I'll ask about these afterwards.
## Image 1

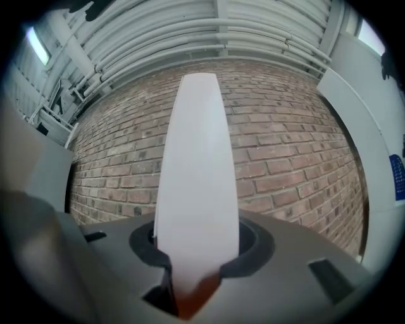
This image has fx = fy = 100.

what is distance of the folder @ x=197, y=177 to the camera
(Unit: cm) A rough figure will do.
6

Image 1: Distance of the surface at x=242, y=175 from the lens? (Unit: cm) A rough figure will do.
31

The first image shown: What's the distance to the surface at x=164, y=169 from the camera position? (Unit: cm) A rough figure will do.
6

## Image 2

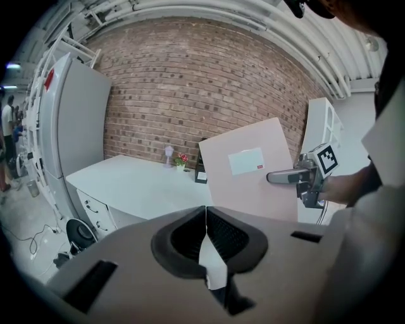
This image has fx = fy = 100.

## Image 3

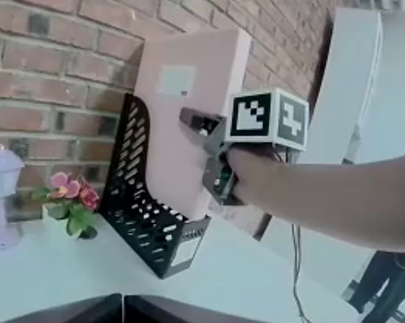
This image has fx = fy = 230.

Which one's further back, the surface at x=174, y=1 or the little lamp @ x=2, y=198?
surface at x=174, y=1

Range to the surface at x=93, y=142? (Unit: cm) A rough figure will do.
48

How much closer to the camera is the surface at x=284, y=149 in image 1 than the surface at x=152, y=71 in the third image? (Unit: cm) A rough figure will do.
15

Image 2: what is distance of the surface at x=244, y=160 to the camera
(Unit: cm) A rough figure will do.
24

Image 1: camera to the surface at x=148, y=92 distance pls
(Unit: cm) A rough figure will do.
59

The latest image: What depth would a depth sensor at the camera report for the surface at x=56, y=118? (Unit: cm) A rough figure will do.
39

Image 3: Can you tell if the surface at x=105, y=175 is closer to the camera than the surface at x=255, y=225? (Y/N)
Y

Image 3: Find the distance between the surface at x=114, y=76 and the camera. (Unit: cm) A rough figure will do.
47

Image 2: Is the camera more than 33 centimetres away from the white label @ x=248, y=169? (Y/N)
N

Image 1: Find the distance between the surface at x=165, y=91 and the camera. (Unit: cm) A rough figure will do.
56

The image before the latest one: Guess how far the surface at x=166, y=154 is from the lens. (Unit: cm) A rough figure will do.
78

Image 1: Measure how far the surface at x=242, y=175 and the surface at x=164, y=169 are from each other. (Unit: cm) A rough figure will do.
30

